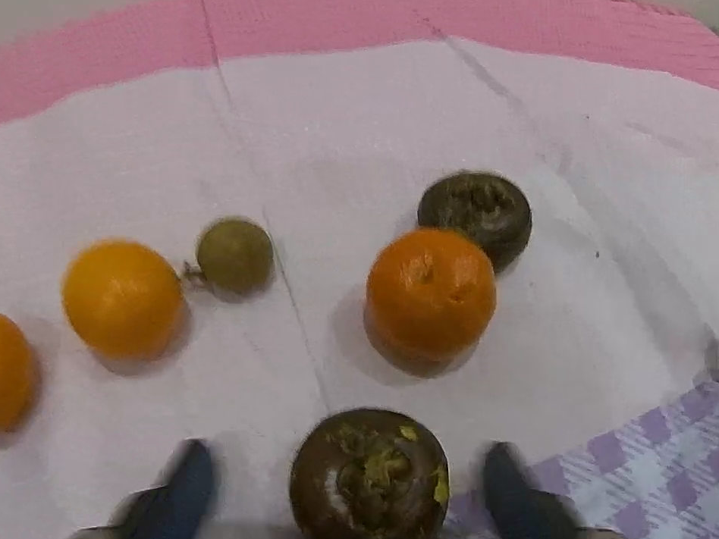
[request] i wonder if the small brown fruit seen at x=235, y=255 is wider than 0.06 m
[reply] nope
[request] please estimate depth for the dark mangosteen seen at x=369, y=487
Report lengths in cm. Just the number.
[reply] 10.1
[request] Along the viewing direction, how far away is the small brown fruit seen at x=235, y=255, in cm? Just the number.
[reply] 14.1
